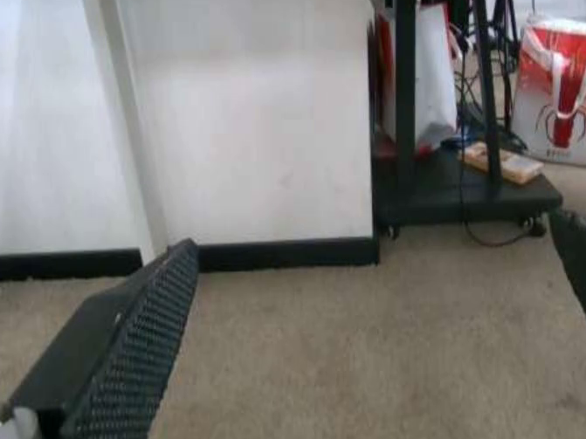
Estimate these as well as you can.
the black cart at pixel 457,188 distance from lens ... 37 inches
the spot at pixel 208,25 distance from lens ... 31 inches
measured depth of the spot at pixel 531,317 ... 28 inches
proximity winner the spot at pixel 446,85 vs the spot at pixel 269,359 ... the spot at pixel 269,359
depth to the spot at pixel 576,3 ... 99 inches
